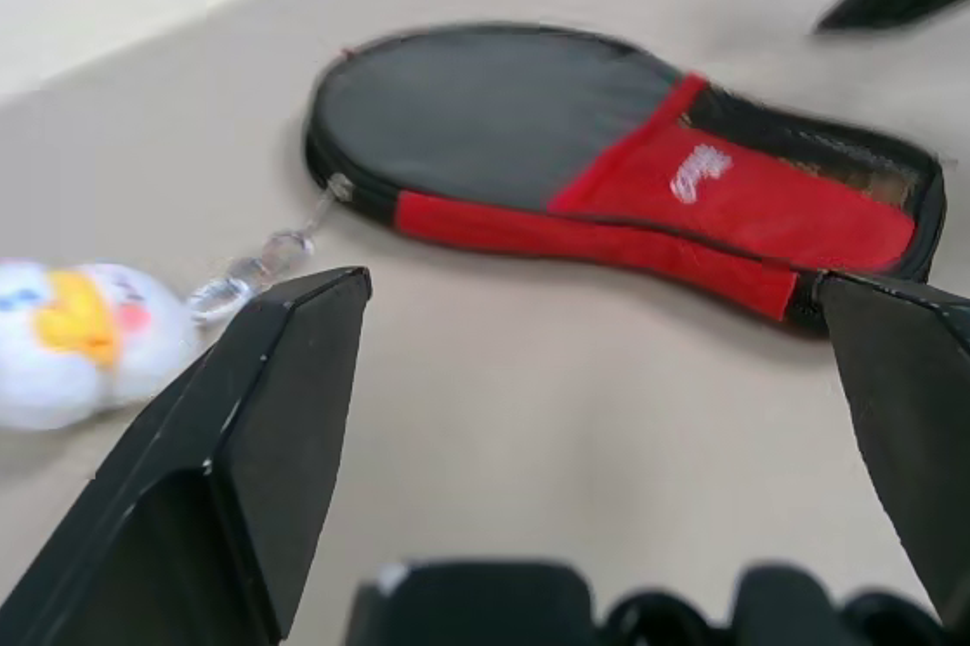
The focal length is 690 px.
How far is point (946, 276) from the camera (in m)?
0.257
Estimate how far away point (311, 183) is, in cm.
30.2
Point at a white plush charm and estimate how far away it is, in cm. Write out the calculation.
Position in the image: (85, 341)
Opposite edges: (91, 264), (91, 414)
Span in pixels = 414 − 264 = 150 px
Real span ≈ 4.5 cm
Depth = focal length × real span ÷ span in pixels = 690 × 4.5 ÷ 150 = 20.7 cm
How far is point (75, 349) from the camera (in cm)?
19.0
